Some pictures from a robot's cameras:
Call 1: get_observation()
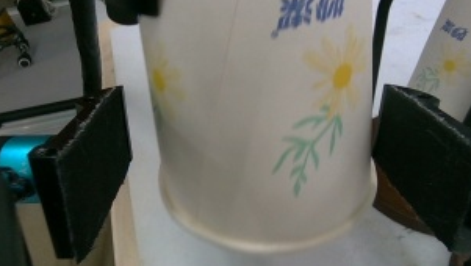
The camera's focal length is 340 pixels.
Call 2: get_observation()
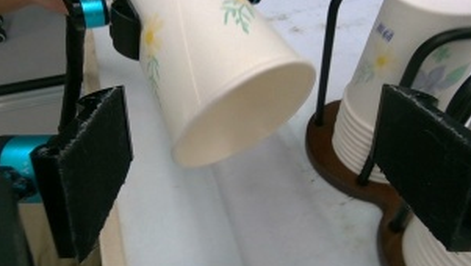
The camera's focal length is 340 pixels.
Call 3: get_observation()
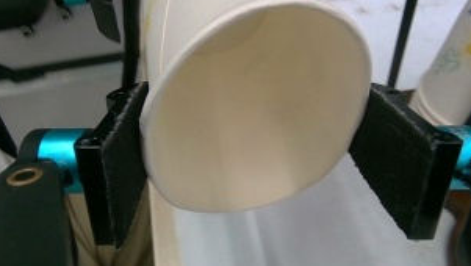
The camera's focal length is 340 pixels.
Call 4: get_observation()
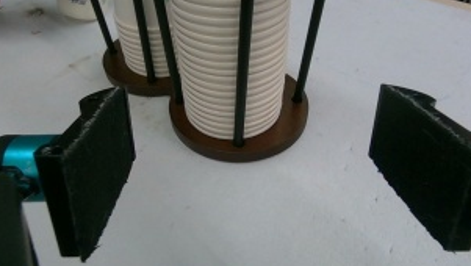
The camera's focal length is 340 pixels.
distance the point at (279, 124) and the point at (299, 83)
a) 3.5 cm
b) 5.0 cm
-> a
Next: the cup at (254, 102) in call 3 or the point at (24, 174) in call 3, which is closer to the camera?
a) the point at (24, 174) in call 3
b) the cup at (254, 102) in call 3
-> a
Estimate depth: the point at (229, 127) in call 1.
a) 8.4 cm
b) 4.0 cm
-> a
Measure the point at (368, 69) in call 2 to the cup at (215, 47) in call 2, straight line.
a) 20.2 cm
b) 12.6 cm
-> b
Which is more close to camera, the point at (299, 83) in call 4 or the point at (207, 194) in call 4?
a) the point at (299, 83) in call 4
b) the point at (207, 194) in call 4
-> b
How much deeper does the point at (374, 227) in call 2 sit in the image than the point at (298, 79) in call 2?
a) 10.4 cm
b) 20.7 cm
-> a
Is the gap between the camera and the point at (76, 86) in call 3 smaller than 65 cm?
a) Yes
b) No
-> b
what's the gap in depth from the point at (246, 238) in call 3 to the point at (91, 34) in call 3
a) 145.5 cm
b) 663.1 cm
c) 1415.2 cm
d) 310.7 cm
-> a
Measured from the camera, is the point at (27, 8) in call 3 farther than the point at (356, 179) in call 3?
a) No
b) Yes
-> b
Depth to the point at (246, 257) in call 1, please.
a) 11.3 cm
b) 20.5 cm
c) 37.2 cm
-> b
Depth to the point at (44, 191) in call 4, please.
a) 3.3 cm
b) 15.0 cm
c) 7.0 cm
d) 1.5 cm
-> c
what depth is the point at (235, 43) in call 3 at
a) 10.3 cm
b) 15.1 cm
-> b
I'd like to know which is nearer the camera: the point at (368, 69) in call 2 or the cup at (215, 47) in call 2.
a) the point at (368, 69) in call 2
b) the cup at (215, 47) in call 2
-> b
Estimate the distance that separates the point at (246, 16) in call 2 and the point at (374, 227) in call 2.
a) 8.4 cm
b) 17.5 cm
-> b
